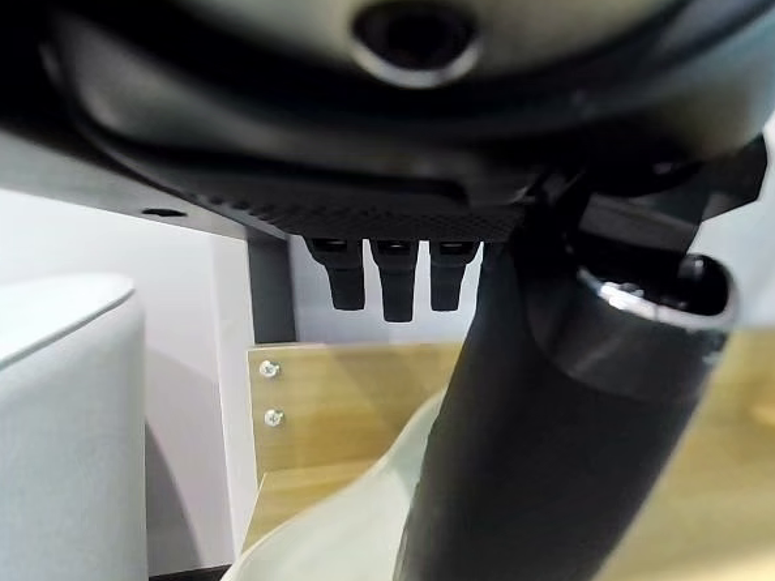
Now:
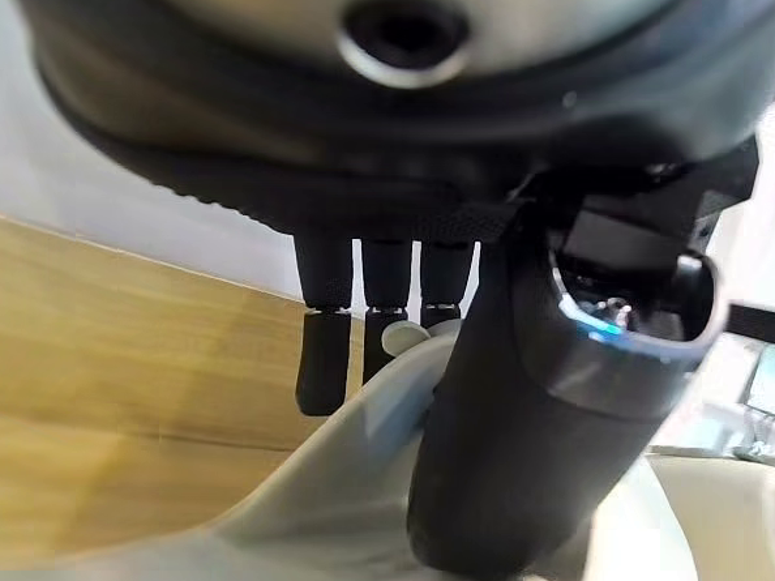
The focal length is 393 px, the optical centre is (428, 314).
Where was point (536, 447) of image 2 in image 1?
on the gripper
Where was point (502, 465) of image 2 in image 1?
on the gripper
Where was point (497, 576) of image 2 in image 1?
out of view
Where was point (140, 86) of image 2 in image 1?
on the gripper
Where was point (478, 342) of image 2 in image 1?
on the gripper
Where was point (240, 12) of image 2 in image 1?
on the gripper
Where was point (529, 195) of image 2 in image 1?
on the gripper
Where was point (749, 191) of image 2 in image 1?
on the gripper
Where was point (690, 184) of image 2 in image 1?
on the gripper
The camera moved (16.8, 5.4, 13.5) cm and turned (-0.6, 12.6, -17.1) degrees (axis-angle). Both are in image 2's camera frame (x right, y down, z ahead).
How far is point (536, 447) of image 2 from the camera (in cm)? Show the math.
Same point in image 1: it moves with the camera, so can't triangulate
Estimated depth ~ 7.0 cm
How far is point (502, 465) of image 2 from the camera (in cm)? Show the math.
Same point in image 1: it moves with the camera, so can't triangulate
Estimated depth ~ 7.5 cm
